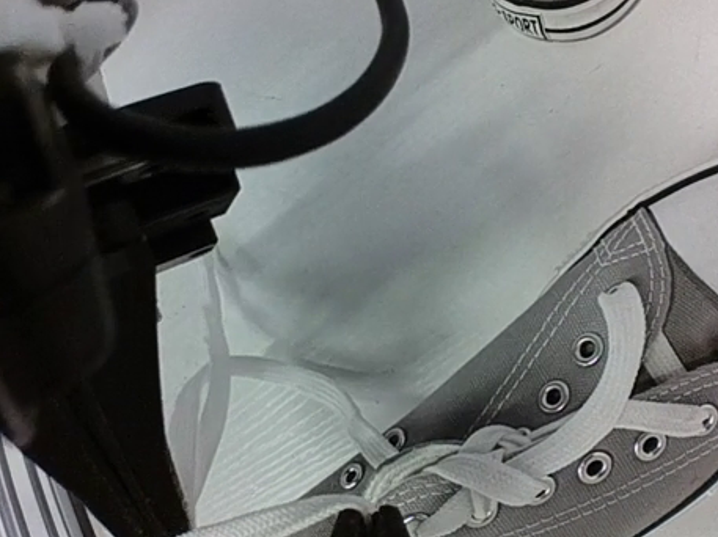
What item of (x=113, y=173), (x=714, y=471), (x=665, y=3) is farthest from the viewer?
(x=665, y=3)

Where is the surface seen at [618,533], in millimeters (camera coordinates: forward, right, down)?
(129, 72, 75)

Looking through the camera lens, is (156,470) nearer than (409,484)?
Yes

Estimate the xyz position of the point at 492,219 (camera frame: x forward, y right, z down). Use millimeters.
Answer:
(204, 51, -19)

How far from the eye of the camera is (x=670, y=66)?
0.613 feet

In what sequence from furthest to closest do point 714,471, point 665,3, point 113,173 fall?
1. point 665,3
2. point 714,471
3. point 113,173

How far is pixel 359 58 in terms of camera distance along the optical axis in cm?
24.9

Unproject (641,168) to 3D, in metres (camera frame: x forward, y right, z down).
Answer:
(0.184, 0.107, -0.037)

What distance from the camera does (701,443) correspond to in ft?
0.401

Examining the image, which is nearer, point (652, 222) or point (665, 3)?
point (652, 222)

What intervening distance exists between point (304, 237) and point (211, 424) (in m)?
0.094

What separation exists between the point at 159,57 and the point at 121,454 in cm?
28.8

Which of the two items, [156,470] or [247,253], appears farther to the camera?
[247,253]

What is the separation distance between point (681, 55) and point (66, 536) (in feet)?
1.249

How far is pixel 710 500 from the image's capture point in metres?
0.147

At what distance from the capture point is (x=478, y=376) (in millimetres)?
154

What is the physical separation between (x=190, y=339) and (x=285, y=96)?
129 mm

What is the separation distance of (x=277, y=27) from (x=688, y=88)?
0.212 meters

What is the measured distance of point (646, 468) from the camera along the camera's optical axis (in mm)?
125

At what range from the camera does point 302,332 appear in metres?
0.225

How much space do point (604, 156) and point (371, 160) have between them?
9.8 cm

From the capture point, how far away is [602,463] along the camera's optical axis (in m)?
0.126

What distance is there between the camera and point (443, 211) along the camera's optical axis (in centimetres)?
21.3
